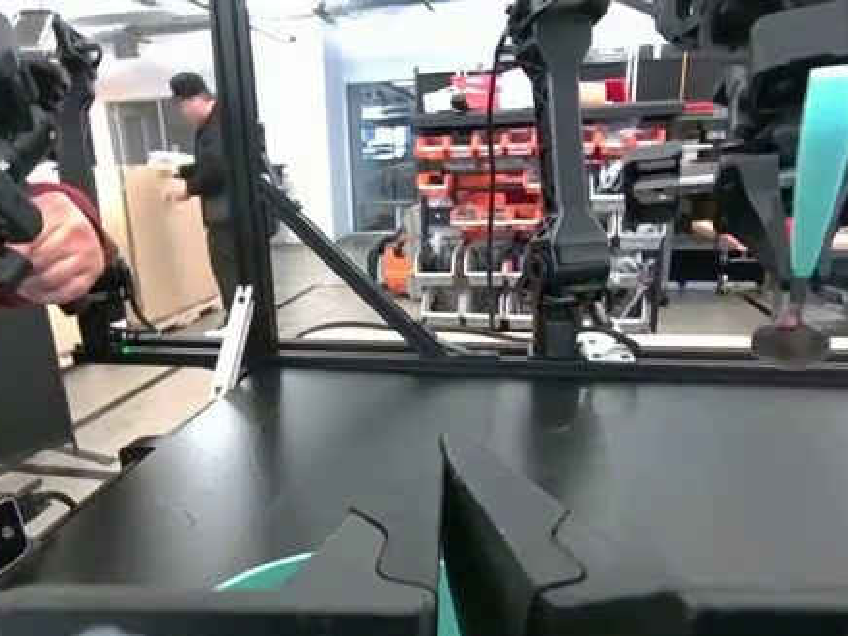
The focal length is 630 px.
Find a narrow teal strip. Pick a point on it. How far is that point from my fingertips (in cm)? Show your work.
Where the fingertips would meet: at (435, 457), depth ≈ 10.9 cm
Narrow teal strip: at (839, 80), depth ≈ 26.5 cm
Forward = object depth - fingertip depth = 26.5 - 10.9 = 15.6 cm
Right of the fingertips ≈ 18.9 cm
Down from the fingertips ≈ -13.5 cm
Total distance = sqrt(forward^2 + right^2 + down^2) = sqrt(15.6^2 + 18.9^2 + (-13.5)^2) = 28.0 cm
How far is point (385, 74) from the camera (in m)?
4.594
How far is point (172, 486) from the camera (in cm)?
50.2
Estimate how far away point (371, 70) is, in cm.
460.0
